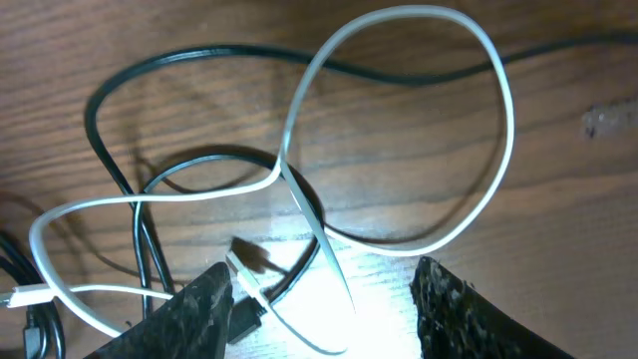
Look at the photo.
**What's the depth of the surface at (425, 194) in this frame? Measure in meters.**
0.18m from the camera.

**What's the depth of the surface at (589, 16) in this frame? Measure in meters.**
0.16m from the camera.

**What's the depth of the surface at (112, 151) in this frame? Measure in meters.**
0.18m from the camera.

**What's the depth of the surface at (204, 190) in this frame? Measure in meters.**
0.18m from the camera.

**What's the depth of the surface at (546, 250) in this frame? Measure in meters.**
0.18m from the camera.

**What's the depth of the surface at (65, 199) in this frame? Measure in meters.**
0.18m from the camera.

